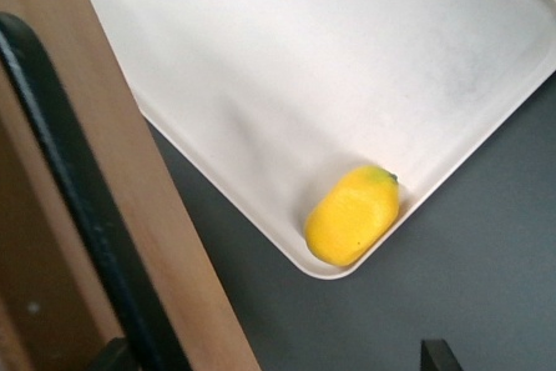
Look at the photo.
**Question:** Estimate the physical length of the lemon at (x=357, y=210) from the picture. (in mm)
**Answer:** Estimated 80 mm.

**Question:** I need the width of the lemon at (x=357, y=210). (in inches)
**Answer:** roughly 1.9 in

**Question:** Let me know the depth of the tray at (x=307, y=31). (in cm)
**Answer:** Estimated at 36.8 cm.

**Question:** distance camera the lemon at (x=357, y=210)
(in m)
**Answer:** Looks like 0.333 m.

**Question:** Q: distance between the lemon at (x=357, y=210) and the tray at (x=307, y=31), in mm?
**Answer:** They're about 143 mm apart.

